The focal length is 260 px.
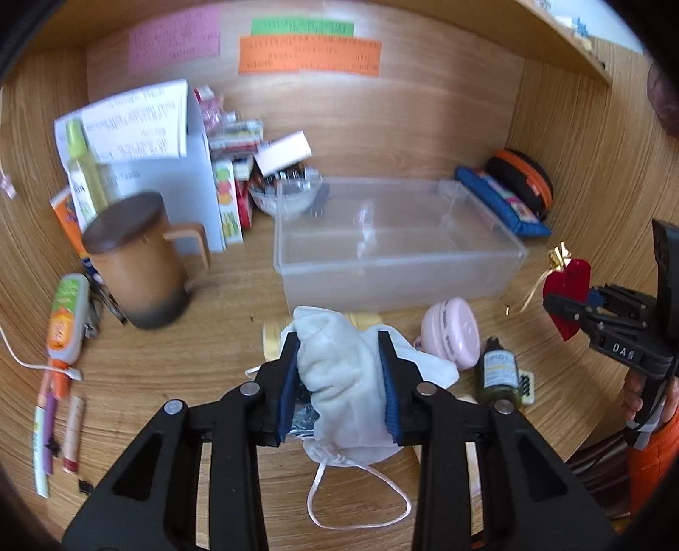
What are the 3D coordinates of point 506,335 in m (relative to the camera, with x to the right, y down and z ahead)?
(0.185, 0.068, 0.242)

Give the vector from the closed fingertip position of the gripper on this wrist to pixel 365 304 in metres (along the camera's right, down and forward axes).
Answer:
(0.025, -0.006, 0.112)

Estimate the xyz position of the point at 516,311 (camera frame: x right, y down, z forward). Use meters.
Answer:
(0.220, 0.046, 0.268)

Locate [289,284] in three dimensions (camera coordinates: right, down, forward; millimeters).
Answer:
(-39, 8, 203)

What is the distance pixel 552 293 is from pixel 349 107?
0.37 meters

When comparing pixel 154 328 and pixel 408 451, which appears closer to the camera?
pixel 408 451

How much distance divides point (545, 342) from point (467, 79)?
445mm

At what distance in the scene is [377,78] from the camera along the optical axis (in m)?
0.32

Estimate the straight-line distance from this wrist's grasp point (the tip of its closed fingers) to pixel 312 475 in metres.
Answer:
0.11

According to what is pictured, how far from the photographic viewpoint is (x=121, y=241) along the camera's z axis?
0.15 m

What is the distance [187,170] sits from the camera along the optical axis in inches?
9.28

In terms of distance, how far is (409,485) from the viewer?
0.14 meters

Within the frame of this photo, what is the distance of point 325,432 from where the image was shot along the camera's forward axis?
0.09 meters

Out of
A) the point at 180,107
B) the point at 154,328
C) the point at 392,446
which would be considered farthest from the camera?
the point at 154,328

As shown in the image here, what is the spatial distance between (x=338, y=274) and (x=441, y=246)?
0.681 ft

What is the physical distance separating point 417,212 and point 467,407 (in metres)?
0.33

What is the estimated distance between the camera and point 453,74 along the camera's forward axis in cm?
32.2

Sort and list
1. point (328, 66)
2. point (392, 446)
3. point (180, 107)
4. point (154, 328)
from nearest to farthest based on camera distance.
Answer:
point (392, 446) → point (180, 107) → point (154, 328) → point (328, 66)

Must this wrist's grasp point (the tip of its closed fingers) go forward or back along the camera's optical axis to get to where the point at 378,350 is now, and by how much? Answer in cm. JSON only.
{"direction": "back", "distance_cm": 2.8}

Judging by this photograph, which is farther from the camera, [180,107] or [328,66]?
[328,66]

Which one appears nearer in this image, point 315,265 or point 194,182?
point 315,265

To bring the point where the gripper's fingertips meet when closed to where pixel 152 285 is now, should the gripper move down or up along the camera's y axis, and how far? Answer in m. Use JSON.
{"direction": "up", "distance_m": 0.025}

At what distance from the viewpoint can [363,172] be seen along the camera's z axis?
1.408ft

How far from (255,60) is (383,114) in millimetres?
220

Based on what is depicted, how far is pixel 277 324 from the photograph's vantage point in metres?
0.21

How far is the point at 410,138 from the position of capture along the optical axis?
0.40 metres

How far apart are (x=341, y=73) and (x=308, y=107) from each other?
75 mm
